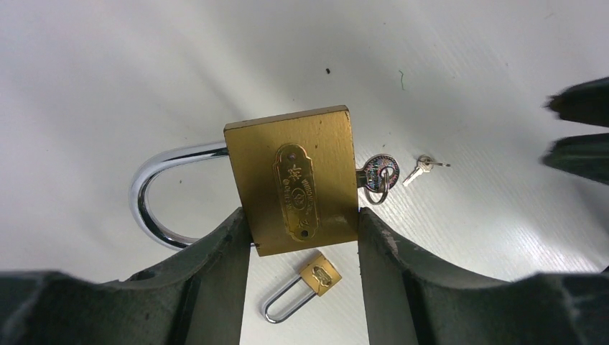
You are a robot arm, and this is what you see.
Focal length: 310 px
1. is point (x=10, y=154) nearer to camera compared to point (x=318, y=191)
Write 1 for yes and 0 for no.
0
2. Would you say point (x=582, y=221) is behind point (x=172, y=74), depth-wise, from the camera's view? Write 1 for yes and 0 for no.
1
3. Not the pixel distance, the real one: how far is point (x=172, y=74) from point (x=10, y=154), in metres? Number only.
0.127
4. What's the front-to-back distance from point (x=244, y=134) to point (x=474, y=53), relative to the camera, in metres? Number only.
0.158
5. Has point (x=202, y=196) got more than 0.1m of space between it and the camera? Write 1 for yes and 0 for no.
1
